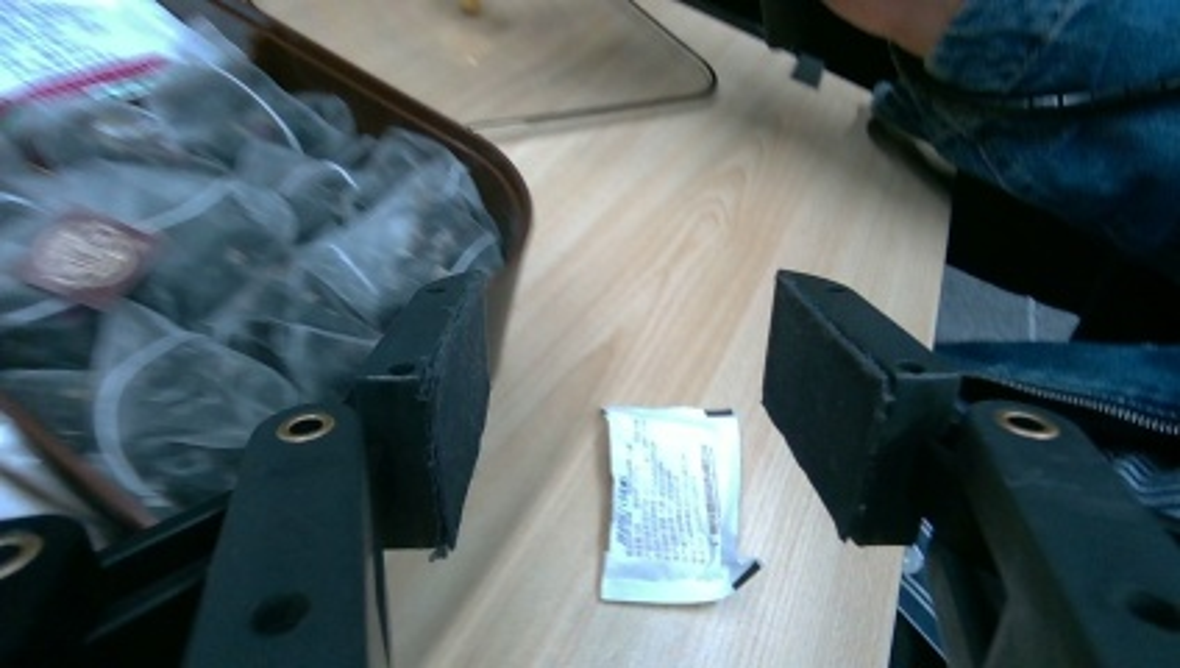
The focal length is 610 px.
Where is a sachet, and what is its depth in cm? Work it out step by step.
Pixel: (672, 505)
Edges: (679, 407), (679, 605)
Span in the image = 605 - 407 = 198 px
Real span ~ 6.6 cm
Distance = focal length * real span / span in the image = 610 * 6.6 / 198 = 20.3 cm
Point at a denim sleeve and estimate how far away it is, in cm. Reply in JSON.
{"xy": [1056, 112], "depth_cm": 30.1}
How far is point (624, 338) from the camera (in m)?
0.234
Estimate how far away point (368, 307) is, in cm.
14.8
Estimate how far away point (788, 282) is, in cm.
10.4
